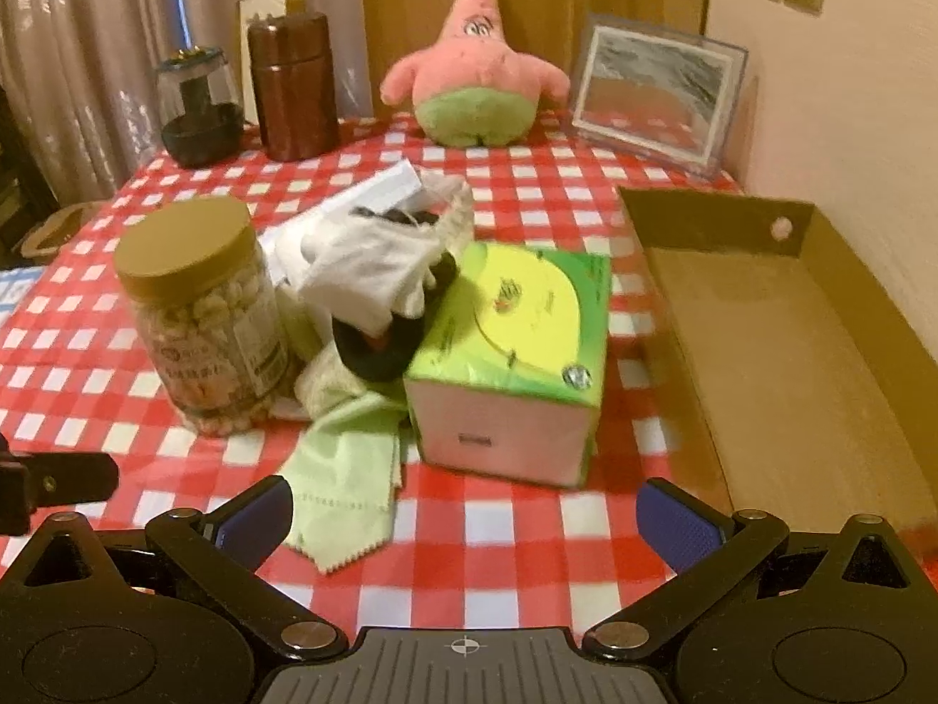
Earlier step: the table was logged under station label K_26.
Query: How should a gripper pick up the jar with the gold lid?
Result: Grip its sides gently, keeping it upright
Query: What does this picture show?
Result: A gripper faces a table with a red and white checked cloth, holding a jar, a green and yellow box, some cloths, an open cardboard box, a plush toy and a picture frame.
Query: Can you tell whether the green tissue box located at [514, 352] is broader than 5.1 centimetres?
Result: Yes.
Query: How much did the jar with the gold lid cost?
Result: The photo can't tell us what the jar cost.
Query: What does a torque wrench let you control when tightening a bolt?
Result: It lets you control how much turning force is applied to the bolt.
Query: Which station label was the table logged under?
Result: K_26
